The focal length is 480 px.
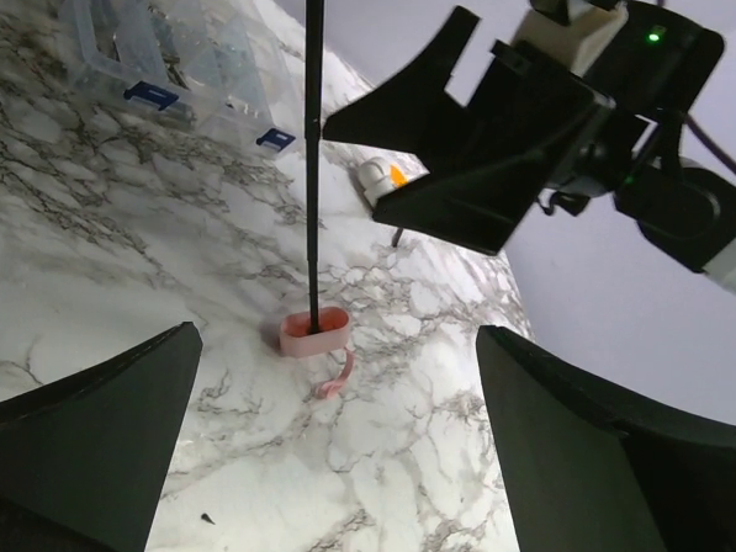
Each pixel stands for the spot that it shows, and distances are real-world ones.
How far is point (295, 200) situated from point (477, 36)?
0.472m

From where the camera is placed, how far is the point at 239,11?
521 millimetres

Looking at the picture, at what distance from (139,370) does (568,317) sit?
0.895 m

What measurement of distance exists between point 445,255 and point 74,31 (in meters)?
0.522

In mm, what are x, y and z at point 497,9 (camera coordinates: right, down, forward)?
(189, -390, 705)

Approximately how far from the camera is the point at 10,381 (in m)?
0.221

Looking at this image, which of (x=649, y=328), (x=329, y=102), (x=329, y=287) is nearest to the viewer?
(x=329, y=287)

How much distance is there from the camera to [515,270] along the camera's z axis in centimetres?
97.4

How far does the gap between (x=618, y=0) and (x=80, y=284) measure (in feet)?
1.087

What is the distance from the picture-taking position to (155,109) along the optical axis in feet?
1.087

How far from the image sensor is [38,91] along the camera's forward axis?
293mm

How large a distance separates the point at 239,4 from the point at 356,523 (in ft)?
1.751

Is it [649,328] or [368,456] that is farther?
[649,328]

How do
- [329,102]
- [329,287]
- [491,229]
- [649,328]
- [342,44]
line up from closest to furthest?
[491,229]
[329,287]
[329,102]
[342,44]
[649,328]

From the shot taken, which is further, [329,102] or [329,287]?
[329,102]

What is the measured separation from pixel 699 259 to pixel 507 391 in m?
0.275

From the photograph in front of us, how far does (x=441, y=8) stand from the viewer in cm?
68.6

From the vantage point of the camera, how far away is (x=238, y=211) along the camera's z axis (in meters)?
0.393

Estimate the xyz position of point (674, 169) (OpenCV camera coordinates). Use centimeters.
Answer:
(19.5, -6.8, 30.7)

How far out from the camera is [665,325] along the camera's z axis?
80.0 cm

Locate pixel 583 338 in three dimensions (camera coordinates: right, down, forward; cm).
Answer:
(38.8, 11.2, 87.0)

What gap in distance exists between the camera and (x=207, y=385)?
304mm

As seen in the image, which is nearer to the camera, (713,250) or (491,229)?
(491,229)
